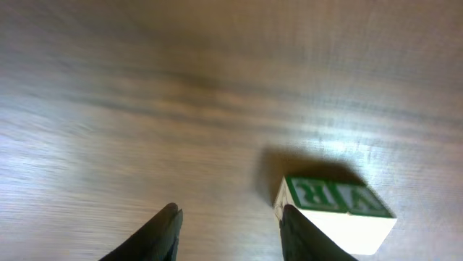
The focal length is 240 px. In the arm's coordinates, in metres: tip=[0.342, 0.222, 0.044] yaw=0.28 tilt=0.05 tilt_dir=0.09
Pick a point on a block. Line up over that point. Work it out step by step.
Block: at (348, 212)
Going straight down, the gripper lands at: (225, 150)
Error right in the image ≈ 0.068 m
Error up in the image ≈ -0.026 m
Image right, in the arm's axes = (cos(yaw), sin(yaw)) = (cos(0.28), sin(0.28)) = (0.961, 0.276)
Image up, in the arm's axes = (-sin(yaw), cos(yaw)) = (-0.276, 0.961)
Move = error right · image right + error up · image up = 0.068 · (0.961, 0.276) + (-0.026) · (-0.276, 0.961) = (0.073, -0.006) m
Target = tip + move = (0.342, 0.222) + (0.073, -0.006) = (0.415, 0.216) m
Distance to move = √(0.073² + (-0.006)²) = 0.073 m
Lined up already (within 0.02 m)? 0.073 ≥ 0.02, so no
